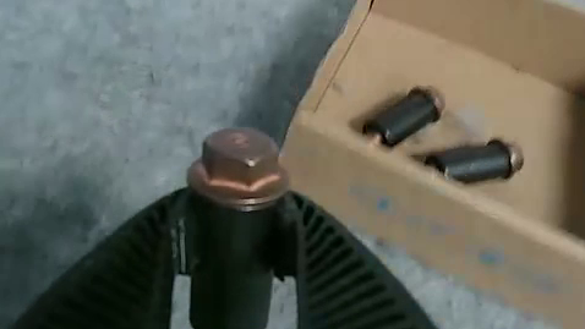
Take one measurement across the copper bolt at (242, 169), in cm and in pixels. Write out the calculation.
Actual span ≈ 1.7 cm
Opposite edges: (225, 205), (261, 132)
Span in pixels = √((261 − 225)² + (205 − 132)²) = 81 px
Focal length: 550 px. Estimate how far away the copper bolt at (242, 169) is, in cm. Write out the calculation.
Depth = focal length × actual span ÷ span in pixels = 550 × 1.7 ÷ 81 = 11.5 cm
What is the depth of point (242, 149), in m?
0.11
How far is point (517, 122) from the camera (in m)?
0.29
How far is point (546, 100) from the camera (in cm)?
31.1
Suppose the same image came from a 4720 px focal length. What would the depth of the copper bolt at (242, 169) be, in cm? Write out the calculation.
Depth = focal length × actual span ÷ span in pixels = 4720 × 1.7 ÷ 81 = 99.1 cm
